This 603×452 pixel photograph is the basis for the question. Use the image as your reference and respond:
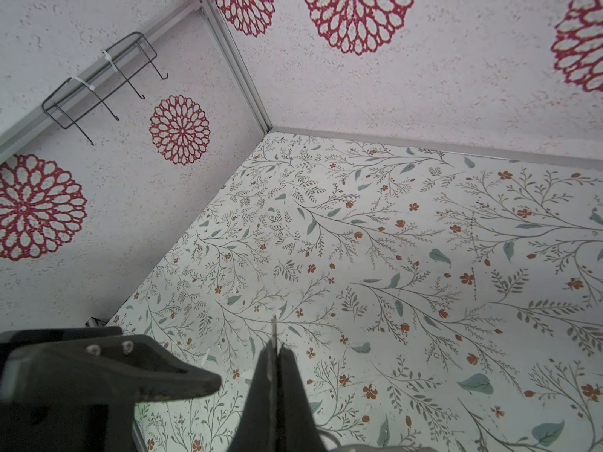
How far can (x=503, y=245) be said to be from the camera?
395mm

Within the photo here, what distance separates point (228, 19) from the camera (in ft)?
2.052

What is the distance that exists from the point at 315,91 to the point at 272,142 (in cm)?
19.2

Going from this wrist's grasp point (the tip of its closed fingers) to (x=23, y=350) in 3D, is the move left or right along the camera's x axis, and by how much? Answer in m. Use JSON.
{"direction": "left", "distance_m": 0.119}

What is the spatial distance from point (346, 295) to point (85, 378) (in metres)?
0.369

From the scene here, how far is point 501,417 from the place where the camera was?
300 millimetres

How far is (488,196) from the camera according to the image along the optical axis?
0.444 metres

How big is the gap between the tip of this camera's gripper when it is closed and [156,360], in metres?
0.092

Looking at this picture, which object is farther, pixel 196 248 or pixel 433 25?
pixel 196 248

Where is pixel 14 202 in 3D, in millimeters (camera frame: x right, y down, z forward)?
(-571, -43, 449)

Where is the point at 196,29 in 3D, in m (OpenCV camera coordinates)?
(-0.272, -0.475, 0.617)

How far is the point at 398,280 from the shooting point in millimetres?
417

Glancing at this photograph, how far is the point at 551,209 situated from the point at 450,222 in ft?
0.405

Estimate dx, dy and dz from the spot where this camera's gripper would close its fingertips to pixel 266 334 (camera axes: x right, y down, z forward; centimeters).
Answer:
(-5.3, 12.7, 34.3)

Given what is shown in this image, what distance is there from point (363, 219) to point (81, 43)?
2.132 ft

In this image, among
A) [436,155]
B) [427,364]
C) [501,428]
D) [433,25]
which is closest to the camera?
[501,428]

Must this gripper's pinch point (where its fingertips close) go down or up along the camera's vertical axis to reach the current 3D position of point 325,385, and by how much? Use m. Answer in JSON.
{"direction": "down", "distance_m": 0.163}

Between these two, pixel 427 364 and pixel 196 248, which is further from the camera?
pixel 196 248

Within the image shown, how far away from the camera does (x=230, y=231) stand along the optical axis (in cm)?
61.3

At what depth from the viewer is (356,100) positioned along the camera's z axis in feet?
1.983

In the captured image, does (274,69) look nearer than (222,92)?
Yes

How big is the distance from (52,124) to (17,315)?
396 mm

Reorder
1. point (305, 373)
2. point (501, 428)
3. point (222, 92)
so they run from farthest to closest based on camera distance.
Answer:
point (222, 92)
point (305, 373)
point (501, 428)

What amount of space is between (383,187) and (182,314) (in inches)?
19.18

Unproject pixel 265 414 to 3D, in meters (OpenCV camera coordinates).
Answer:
(-0.010, 0.045, 0.065)

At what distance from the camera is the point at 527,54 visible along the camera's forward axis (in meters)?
0.394

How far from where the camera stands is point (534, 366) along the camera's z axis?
1.032 ft
